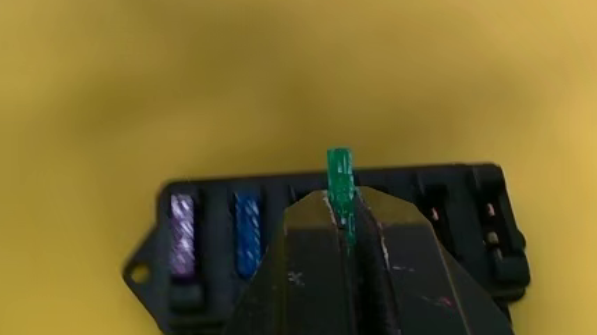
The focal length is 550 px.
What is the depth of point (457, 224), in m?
0.134
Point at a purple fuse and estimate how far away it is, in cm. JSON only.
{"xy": [180, 203], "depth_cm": 12.9}
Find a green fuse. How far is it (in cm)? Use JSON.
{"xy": [341, 186], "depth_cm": 9.2}
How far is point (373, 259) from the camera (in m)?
0.072
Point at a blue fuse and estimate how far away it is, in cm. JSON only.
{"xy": [248, 239], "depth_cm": 12.6}
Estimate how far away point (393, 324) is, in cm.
6.3
